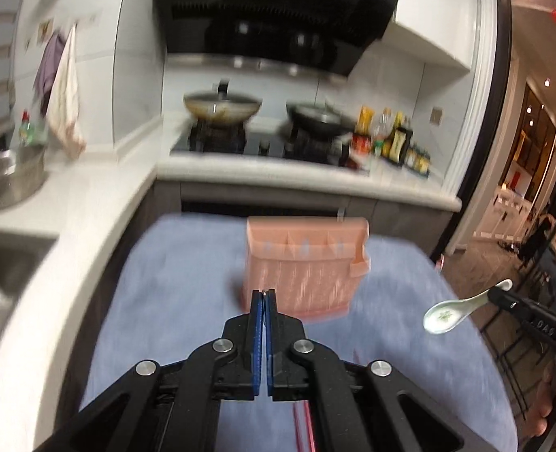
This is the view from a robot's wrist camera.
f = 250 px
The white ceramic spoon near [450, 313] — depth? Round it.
about 24 cm

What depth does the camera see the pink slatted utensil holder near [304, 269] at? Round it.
about 31 cm

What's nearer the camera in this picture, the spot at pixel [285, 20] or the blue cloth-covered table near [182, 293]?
the blue cloth-covered table near [182, 293]

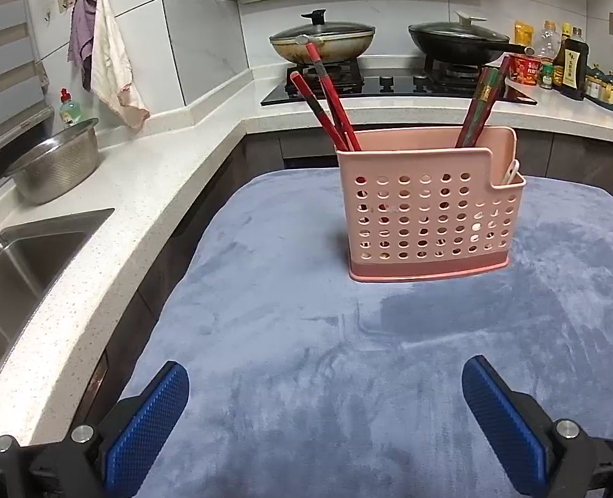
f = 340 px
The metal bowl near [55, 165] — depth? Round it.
about 55 cm

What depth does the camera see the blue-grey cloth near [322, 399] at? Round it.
about 25 cm

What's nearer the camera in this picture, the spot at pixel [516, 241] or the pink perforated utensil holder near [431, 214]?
the pink perforated utensil holder near [431, 214]

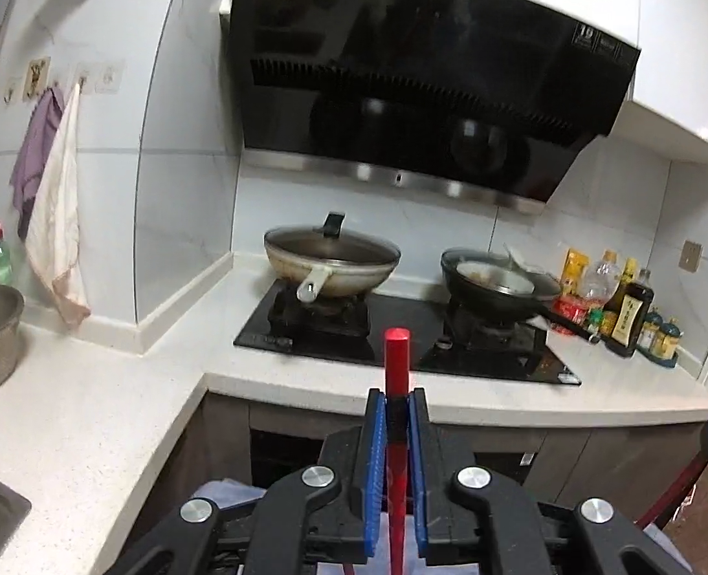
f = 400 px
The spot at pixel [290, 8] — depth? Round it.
about 66 cm

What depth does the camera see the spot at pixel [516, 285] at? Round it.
about 93 cm

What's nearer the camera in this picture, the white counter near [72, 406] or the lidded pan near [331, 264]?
the white counter

